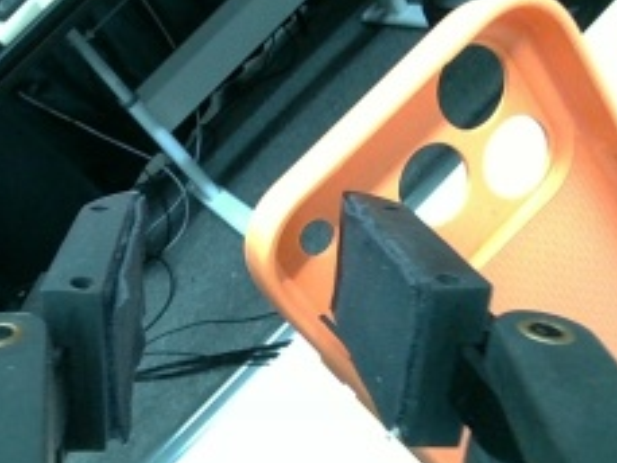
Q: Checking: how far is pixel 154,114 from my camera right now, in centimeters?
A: 144.2 centimeters
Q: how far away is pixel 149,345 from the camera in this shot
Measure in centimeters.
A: 138.5 centimeters
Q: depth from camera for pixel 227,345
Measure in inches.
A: 49.7 inches
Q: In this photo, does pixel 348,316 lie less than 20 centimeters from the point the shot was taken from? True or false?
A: true
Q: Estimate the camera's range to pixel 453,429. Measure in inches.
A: 3.3 inches
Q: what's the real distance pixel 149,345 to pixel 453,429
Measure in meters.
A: 1.387 meters
